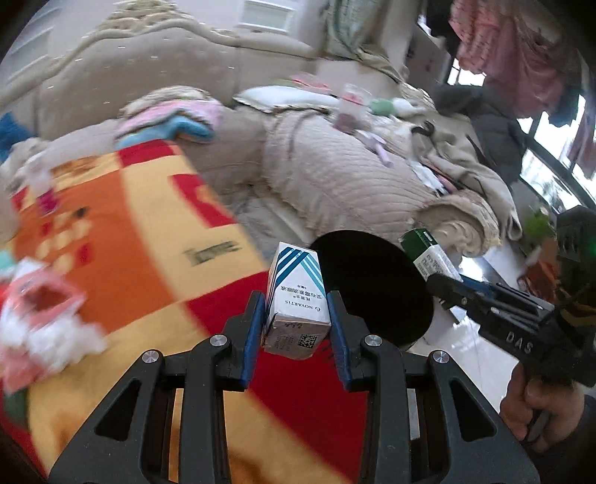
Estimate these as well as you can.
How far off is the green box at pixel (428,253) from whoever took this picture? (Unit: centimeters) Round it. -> 17 cm.
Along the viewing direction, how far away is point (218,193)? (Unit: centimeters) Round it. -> 114 cm.
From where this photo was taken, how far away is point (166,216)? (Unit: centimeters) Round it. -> 27 cm.
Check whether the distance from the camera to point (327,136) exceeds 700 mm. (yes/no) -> Yes.
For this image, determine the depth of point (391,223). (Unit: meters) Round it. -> 0.69 m.
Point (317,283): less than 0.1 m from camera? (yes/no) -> No.
